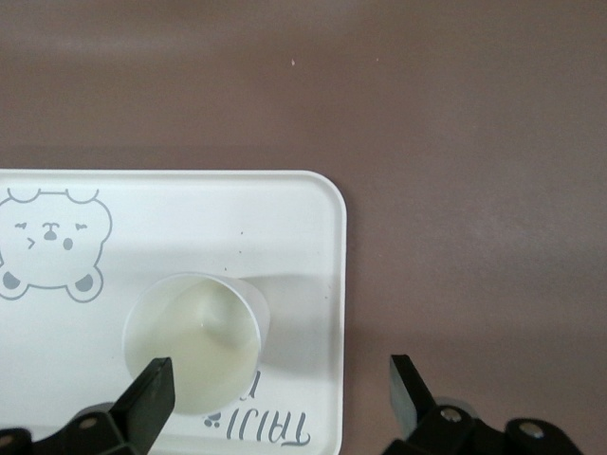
Once the picture is rotated 180 degrees, which would have the larger top-origin y pixel value, the cup or the printed bear?
(a) the printed bear
(b) the cup
a
Measuring the printed bear's sideways offset from the gripper along the camera's right-to-left axis, is it negative or positive?
(a) negative
(b) positive
b
Is the cup's center x pixel coordinate greater than the printed bear's?
(a) yes
(b) no
a
When listing objects in order starting from the image's left edge, does the cup come after or before the gripper?
(a) after
(b) before
b
